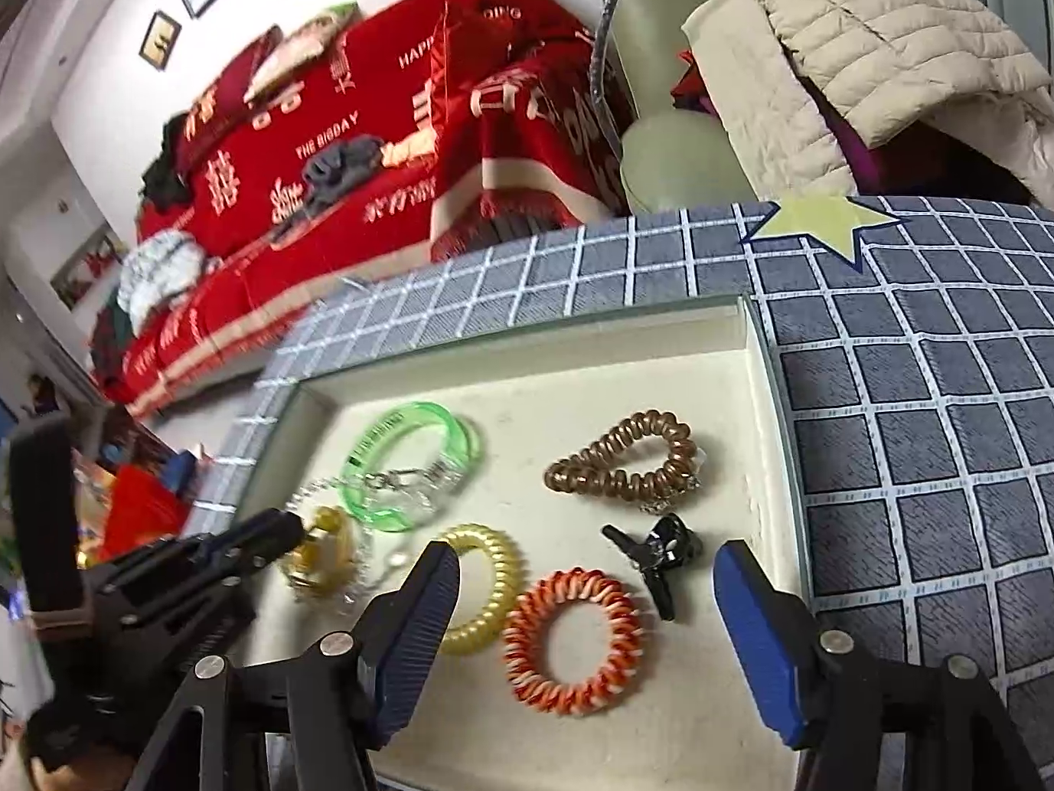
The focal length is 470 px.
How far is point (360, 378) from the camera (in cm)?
27.7
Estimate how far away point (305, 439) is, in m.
0.285
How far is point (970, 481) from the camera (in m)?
0.150
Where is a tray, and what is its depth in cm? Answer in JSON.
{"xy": [683, 756], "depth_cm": 12.9}
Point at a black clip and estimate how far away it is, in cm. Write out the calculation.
Pixel: (671, 544)
Edge pixels: (640, 572), (695, 533)
Apparent span = √((695 - 640)² + (572 - 533)²) = 67 px
True span ≈ 2.5 cm
Distance from the camera = focal length · true span / apparent span = 470 · 2.5 / 67 = 17.5 cm
